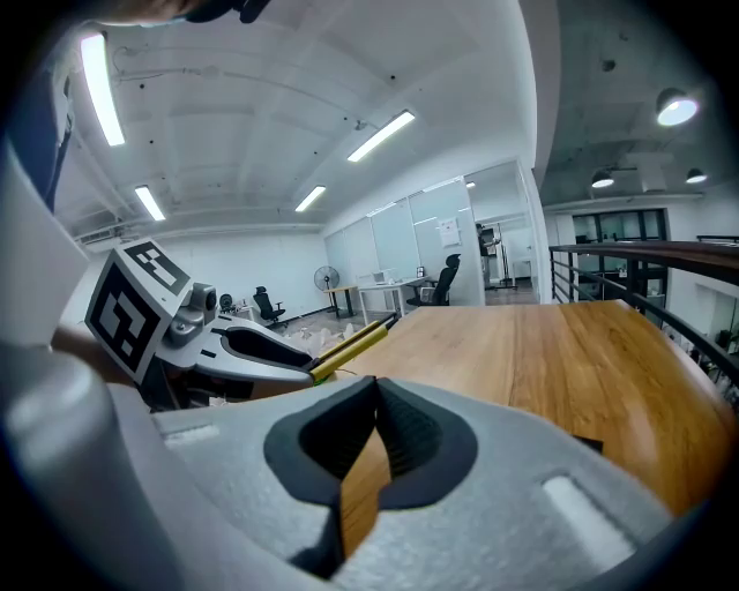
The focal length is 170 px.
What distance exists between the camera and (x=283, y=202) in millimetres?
4538

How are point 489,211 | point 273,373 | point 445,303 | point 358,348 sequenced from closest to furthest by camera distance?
1. point 273,373
2. point 358,348
3. point 445,303
4. point 489,211

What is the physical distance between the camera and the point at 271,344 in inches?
6.78

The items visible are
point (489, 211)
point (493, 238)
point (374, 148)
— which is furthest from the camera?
point (493, 238)

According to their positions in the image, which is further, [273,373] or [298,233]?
[298,233]

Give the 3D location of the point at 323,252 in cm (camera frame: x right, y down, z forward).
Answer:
(-162.9, -133.0, 563.9)

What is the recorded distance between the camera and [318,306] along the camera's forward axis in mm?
5361

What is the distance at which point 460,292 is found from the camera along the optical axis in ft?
9.65

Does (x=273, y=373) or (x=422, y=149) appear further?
(x=422, y=149)

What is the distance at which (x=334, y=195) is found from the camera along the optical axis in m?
4.46

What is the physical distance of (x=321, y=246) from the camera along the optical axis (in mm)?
5603

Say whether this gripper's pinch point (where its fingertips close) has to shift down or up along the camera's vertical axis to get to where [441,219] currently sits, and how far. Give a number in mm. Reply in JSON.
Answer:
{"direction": "up", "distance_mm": 1347}

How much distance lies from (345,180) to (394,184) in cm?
128.1

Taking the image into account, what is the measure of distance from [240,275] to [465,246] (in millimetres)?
5370

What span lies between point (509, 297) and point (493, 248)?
5.467 ft

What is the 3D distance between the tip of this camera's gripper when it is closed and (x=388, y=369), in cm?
38.5

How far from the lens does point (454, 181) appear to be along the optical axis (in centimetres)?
256.0

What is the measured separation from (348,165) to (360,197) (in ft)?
2.88

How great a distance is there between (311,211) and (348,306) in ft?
10.91

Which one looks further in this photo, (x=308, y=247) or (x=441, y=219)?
(x=308, y=247)

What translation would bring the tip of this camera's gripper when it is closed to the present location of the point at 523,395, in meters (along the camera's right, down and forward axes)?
(0.285, 0.138, 0.127)

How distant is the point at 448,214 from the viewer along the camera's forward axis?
2.78 meters

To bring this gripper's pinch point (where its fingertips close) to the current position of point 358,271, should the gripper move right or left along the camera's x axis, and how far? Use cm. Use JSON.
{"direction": "left", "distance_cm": 37.2}

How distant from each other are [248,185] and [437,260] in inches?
185.05

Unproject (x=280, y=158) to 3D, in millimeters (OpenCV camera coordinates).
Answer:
(-1916, -2761, 2846)

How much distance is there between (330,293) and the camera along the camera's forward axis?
5307 millimetres

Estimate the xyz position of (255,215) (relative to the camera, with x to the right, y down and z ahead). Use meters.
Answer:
(-3.352, -2.203, 4.231)
